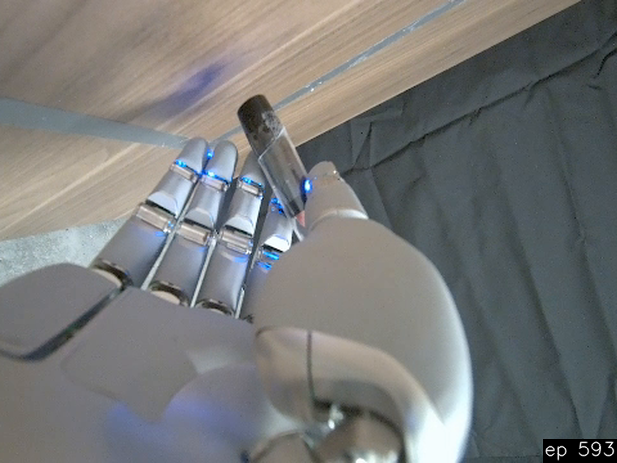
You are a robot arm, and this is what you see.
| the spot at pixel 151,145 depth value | 21cm |
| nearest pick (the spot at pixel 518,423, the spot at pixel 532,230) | The spot at pixel 532,230 |
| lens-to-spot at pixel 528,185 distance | 59cm |
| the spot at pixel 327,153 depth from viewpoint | 60cm |
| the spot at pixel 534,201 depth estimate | 60cm |
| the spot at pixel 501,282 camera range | 65cm |
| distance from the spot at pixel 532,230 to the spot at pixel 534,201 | 5cm |
